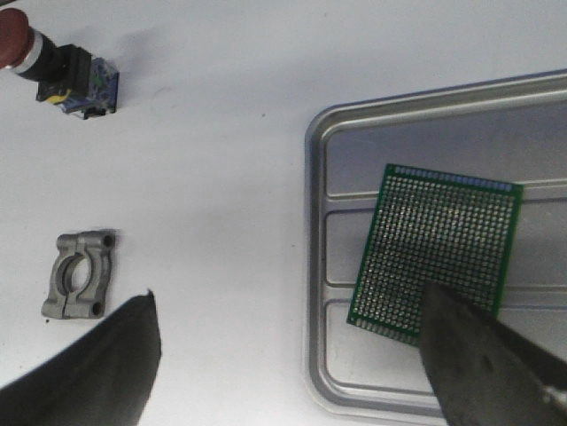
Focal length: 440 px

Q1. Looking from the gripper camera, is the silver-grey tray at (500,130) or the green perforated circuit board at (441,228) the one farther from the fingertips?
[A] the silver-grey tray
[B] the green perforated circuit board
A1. A

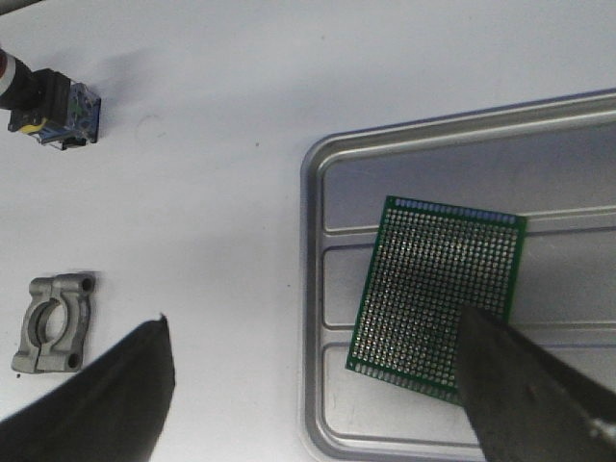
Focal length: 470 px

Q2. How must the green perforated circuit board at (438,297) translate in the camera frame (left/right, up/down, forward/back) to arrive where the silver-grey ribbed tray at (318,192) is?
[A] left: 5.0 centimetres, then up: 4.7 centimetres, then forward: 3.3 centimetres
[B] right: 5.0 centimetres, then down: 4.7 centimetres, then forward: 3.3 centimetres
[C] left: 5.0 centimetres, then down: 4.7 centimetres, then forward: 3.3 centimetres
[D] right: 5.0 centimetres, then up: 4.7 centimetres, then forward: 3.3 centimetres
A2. A

